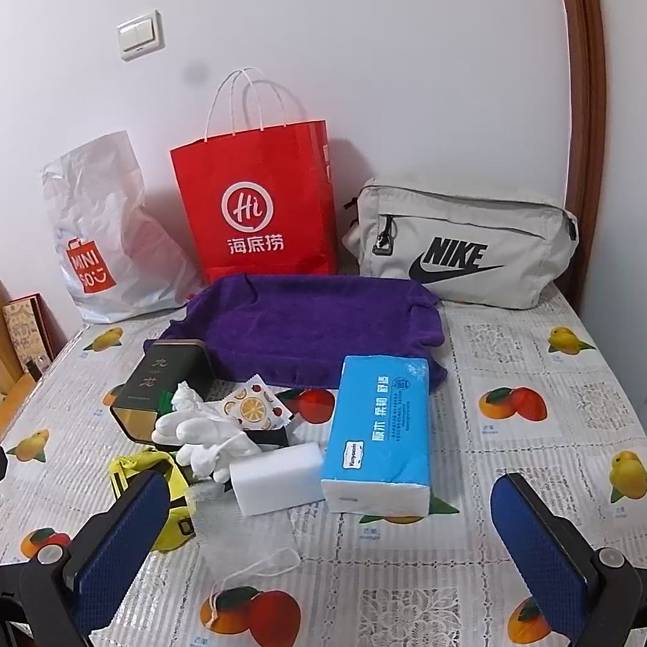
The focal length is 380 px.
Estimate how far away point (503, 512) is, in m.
0.097
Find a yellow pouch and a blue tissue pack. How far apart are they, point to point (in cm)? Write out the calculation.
Yellow pouch: pixel (177, 531), depth ≈ 29.5 cm
Blue tissue pack: pixel (376, 467), depth ≈ 28.9 cm
Offset across the image ≈ 18.5 cm
Depth offset = 29.5 − 28.9 = 0.6 cm
Total distance = √(offset across the image² + depth offset²) = √(18.5² + 0.6²) = 18.5 cm
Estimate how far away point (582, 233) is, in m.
0.600
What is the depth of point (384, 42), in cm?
45.9
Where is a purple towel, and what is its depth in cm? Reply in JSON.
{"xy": [283, 328], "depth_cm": 54.4}
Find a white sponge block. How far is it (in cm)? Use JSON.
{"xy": [280, 478], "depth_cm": 30.3}
